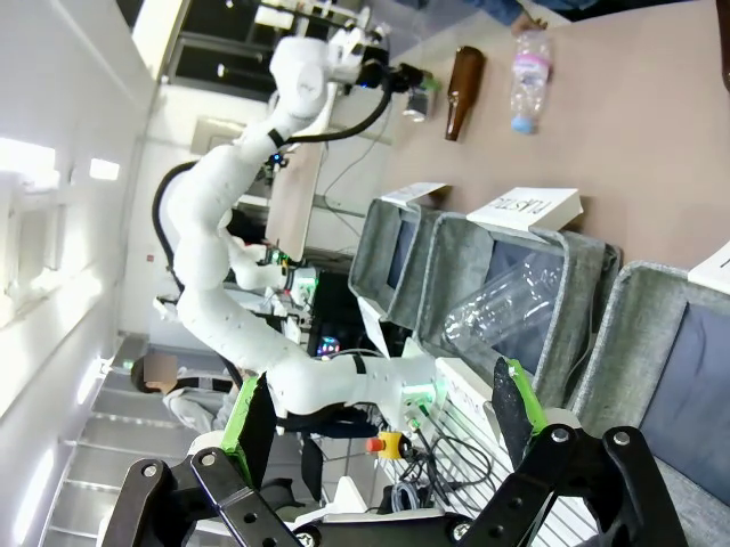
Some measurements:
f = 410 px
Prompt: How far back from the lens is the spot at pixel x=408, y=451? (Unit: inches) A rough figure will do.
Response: I'd estimate 39 in.

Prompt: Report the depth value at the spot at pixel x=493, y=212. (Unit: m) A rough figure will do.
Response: 0.52 m or so.

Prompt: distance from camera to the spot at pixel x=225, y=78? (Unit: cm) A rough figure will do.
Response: About 473 cm from the camera.

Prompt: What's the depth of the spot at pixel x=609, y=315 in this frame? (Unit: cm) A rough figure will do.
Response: It's roughly 33 cm from the lens.

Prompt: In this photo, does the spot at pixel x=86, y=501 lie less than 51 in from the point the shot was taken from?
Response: no

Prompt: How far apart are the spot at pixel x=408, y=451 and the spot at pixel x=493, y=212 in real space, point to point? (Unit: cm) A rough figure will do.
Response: Roughly 71 cm in a straight line.

